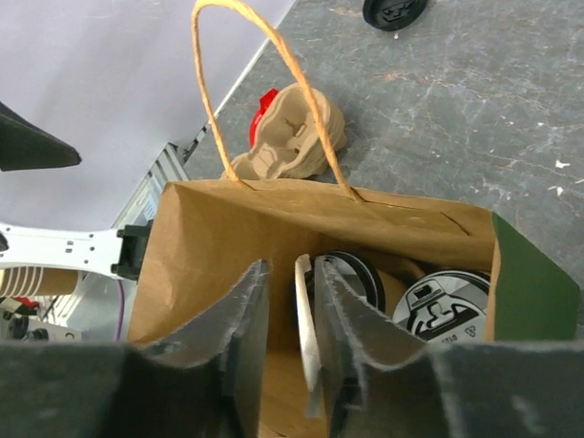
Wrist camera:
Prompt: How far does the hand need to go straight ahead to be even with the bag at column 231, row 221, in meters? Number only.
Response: 0.118

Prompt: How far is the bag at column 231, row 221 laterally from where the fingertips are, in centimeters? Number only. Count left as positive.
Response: 4.7

